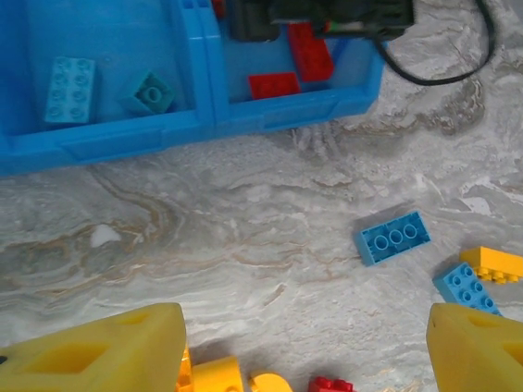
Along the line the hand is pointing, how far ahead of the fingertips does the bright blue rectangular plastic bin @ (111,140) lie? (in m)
0.190 m

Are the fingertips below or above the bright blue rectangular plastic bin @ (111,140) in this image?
below

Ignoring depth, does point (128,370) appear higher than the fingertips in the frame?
no

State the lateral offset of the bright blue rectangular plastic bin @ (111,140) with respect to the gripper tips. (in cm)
14.6 cm to the left

